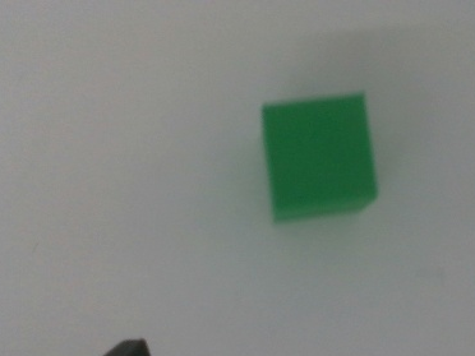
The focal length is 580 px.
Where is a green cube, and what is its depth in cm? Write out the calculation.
Location: (316, 129)
Opposite edges: (268, 163), (371, 150)
Apparent size = √((371 − 268)² + (163 − 150)²) = 104 px
True size ≈ 4.7 cm
Depth = focal length × true size / apparent size = 580 × 4.7 / 104 = 26.2 cm
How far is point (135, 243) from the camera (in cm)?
30.0
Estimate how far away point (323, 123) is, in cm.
25.9
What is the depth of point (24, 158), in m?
0.300
